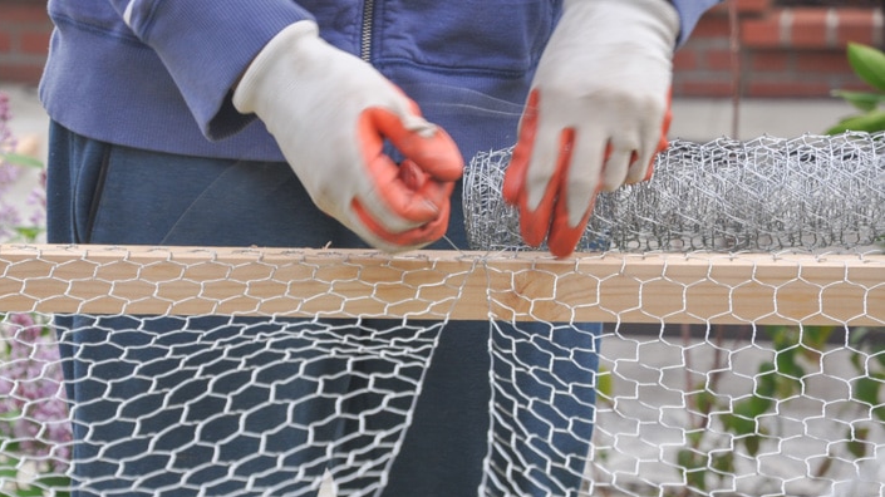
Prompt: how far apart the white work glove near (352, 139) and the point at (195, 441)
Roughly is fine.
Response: approximately 23 cm

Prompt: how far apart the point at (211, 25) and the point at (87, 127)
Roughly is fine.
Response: approximately 14 cm

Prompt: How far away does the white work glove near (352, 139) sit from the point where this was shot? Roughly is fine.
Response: approximately 106 cm

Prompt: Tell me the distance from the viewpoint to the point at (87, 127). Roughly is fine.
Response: approximately 121 cm

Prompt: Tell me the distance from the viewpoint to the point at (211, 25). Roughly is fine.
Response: approximately 110 cm

